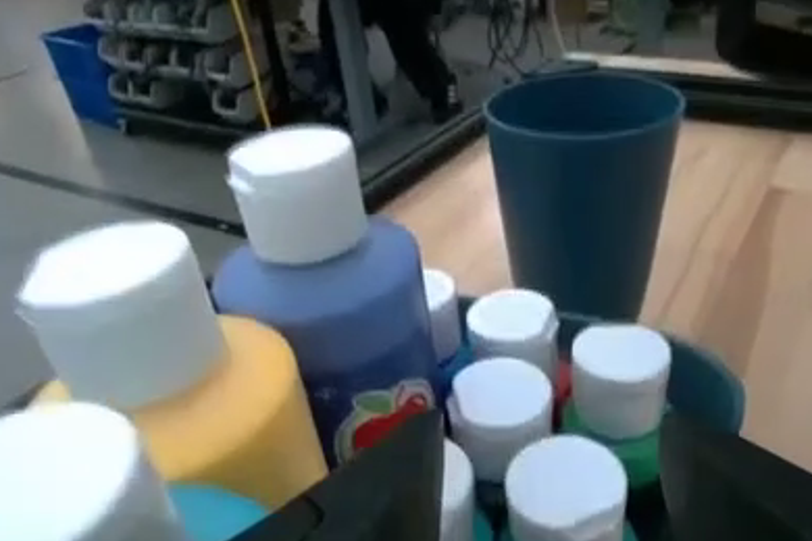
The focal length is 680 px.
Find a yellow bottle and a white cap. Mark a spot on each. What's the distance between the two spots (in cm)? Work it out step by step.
Yellow bottle: pixel (194, 371), depth ≈ 11.4 cm
White cap: pixel (117, 313), depth ≈ 10.0 cm
Gap in the image plane ≈ 1.1 cm
Depth gap = 11.4 - 10.0 = 1.4 cm
Total distance = √(gap in the image plane² + depth gap²) = √(1.1² + 1.4²) = 1.8 cm
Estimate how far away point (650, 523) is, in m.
0.20
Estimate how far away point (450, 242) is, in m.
0.45
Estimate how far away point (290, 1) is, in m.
2.87
